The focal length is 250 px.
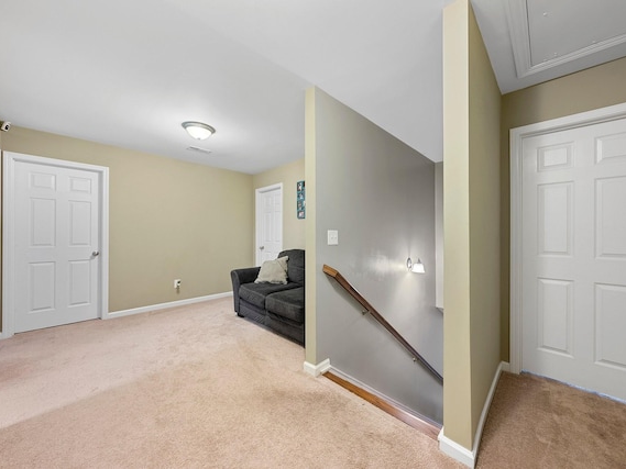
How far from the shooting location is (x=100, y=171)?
3.52m

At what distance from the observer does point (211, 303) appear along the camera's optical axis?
420cm

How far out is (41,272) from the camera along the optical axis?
3.16m

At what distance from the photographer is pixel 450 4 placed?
1262mm

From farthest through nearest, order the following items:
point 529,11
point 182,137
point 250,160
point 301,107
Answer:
1. point 250,160
2. point 182,137
3. point 301,107
4. point 529,11

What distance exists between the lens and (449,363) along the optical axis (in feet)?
4.13

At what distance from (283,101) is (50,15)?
59.1 inches

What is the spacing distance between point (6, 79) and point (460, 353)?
380 cm

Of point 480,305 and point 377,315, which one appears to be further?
point 377,315

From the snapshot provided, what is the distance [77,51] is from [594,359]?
4.17m

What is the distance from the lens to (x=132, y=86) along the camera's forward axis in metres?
2.17

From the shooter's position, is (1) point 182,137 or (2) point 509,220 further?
(1) point 182,137

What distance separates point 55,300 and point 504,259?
4.97 metres

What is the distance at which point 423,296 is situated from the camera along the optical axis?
149 inches

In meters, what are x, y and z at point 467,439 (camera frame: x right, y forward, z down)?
(0.75, 1.18, 1.00)

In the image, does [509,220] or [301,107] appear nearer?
[509,220]

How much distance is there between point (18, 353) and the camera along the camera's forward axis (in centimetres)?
252

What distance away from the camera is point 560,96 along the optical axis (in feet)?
5.83

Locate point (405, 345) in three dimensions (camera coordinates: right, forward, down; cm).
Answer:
(117, 308, 139)

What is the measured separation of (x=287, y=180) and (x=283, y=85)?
2.24 m

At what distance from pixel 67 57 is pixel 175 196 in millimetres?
2376

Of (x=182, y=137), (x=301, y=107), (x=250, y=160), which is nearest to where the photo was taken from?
(x=301, y=107)

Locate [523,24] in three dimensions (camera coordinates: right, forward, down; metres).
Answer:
(1.18, 1.35, -1.18)
